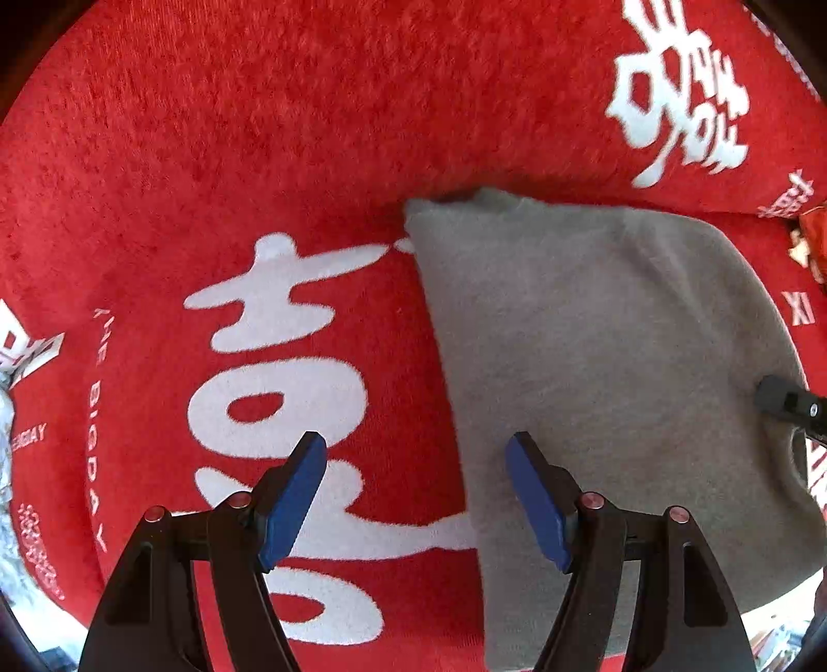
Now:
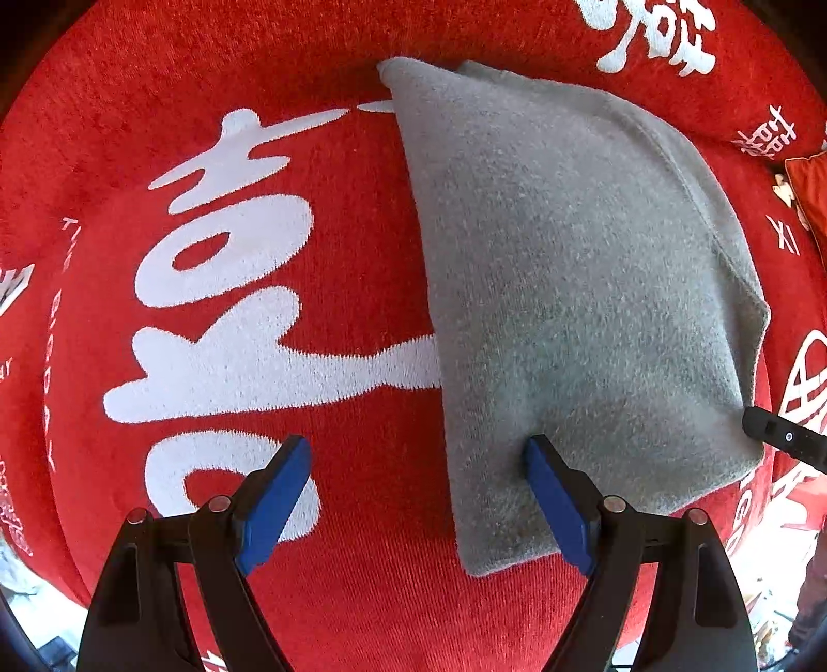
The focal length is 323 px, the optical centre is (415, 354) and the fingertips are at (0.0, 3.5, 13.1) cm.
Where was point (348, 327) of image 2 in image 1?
[405, 500]
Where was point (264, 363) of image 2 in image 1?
[333, 525]
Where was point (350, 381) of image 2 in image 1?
[406, 543]
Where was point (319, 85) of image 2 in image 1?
[355, 212]
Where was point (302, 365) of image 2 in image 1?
[366, 529]
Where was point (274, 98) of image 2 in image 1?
[308, 224]
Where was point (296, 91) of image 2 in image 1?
[332, 218]
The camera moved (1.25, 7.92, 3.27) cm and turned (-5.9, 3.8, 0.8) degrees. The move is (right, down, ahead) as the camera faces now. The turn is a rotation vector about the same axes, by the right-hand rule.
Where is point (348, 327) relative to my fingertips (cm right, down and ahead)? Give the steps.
Same point in image 1: (405, 500)
Lens distortion: too large to triangulate
Estimated depth ~ 14.1 cm
Right of the camera = (x - centre x) * depth / focal length = (348 - 415) * 14.1 / 323 = -2.9 cm
Down from the camera = (y - centre y) * depth / focal length = (327 - 354) * 14.1 / 323 = -1.2 cm
From the fingertips = (right, down, depth) - fingertips = (-2.9, -1.2, 14.1) - (0.0, 3.5, 13.1) = (-2.9, -4.7, 1.0) cm
If I closed now, would that point be between the fingertips? no
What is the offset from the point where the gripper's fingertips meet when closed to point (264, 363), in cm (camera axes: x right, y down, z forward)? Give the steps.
Same point in image 1: (333, 525)
Lens distortion: too large to triangulate
Estimated depth ~ 13.8 cm
Right of the camera ~ -7.0 cm
Down from the camera ~ 0.4 cm
From the fingertips = (right, down, depth) - fingertips = (-7.0, 0.4, 13.8) - (0.0, 3.5, 13.1) = (-7.0, -3.1, 0.7) cm
If I closed now, would that point be between the fingertips? no
